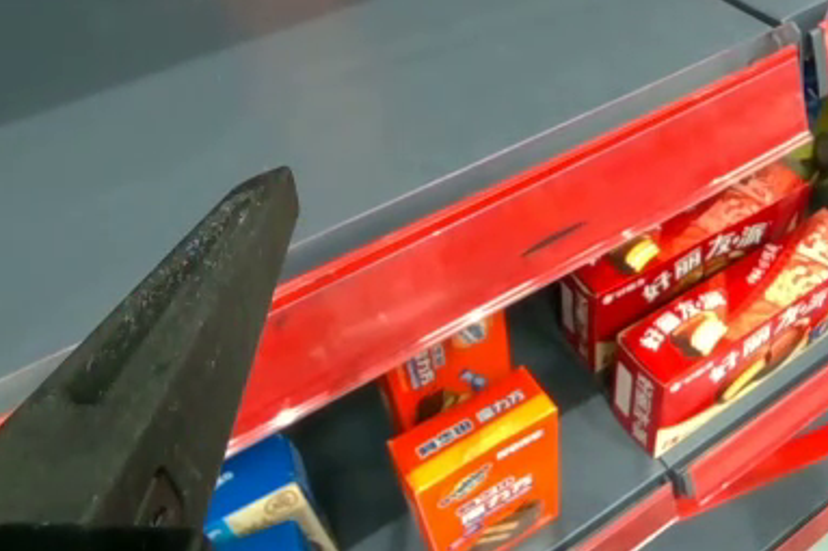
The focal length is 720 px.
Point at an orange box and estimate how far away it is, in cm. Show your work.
Location: (478, 457)
Edges: (415, 515), (557, 437)
Apparent size = √((557 − 415)² + (515 − 437)²) = 162 px
True size ≈ 10.1 cm
Depth = focal length × true size / apparent size = 720 × 10.1 / 162 = 44.9 cm
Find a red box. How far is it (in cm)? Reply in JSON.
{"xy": [738, 327], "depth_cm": 54.1}
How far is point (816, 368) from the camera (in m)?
0.644
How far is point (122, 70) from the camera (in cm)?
29.2
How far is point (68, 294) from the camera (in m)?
0.210
